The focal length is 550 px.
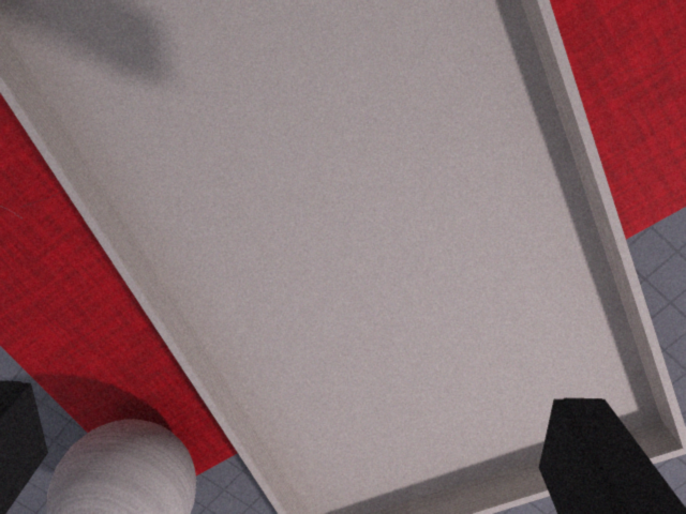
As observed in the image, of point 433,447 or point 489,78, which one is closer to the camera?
point 489,78

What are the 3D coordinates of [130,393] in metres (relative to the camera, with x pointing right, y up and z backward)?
(-0.110, -0.071, -0.288)

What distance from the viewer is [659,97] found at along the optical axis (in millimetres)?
223

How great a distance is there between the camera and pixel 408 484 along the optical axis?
0.296m

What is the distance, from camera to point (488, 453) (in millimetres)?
286

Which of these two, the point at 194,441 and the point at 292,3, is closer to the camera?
the point at 292,3

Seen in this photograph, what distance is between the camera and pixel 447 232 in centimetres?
24.4

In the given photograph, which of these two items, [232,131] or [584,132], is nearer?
[584,132]

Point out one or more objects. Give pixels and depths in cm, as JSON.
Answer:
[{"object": "tray", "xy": [353, 231], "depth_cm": 24.6}, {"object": "ball", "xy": [124, 472], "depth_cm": 24.2}]

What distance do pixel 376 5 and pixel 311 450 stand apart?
0.705 feet

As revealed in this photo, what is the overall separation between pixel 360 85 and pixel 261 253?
3.38 inches

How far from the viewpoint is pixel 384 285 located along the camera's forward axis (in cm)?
25.5

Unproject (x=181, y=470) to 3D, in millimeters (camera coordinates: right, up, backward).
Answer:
(-76, -100, -260)

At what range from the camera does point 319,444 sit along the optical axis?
0.950 ft

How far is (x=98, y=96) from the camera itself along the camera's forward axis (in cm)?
23.1

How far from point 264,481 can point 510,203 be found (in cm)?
17.7

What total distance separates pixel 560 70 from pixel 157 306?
18.9 cm

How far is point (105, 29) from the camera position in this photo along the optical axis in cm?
22.1
